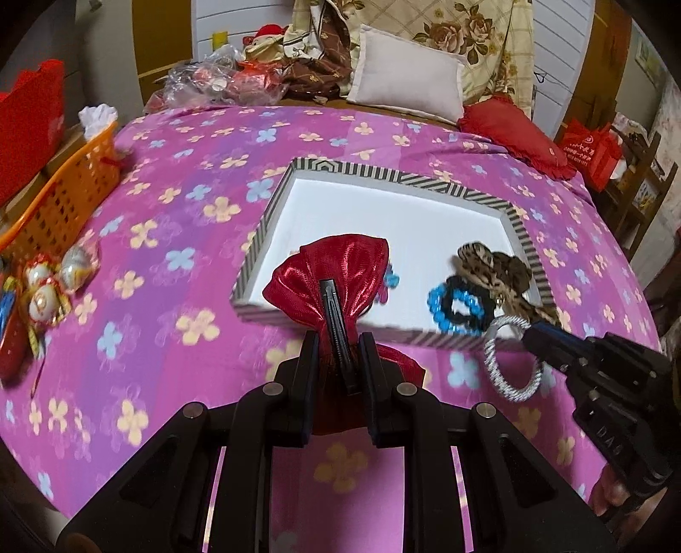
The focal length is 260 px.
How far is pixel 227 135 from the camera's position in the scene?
0.444 m

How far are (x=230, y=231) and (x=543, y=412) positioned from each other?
16.00 inches

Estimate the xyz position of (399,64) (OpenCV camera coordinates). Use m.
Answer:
(0.213, -0.731, 0.656)

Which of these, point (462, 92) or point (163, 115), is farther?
point (462, 92)

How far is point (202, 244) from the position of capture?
0.272 metres

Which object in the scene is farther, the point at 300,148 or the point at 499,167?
the point at 499,167

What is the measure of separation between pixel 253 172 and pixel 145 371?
1.019ft

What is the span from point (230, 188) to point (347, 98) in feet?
2.079

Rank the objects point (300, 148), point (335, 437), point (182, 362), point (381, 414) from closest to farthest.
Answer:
point (381, 414)
point (335, 437)
point (182, 362)
point (300, 148)

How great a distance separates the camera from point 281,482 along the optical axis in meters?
0.148

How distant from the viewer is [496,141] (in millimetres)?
584

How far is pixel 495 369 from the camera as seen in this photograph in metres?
0.120

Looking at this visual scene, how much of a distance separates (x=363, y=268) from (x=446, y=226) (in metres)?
0.239

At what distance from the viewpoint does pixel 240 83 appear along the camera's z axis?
1.984ft

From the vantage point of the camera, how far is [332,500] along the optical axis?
142mm

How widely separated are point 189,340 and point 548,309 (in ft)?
1.180

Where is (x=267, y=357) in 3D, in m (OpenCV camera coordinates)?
(-0.058, 0.066, 0.208)

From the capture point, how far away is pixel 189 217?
284 millimetres

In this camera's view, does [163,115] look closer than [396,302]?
No

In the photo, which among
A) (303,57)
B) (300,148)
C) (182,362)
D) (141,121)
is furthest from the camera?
(303,57)

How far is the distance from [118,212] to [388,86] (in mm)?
820

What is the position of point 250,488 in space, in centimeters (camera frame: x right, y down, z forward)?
(-1.9, 4.6, 4.1)

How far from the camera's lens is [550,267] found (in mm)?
308
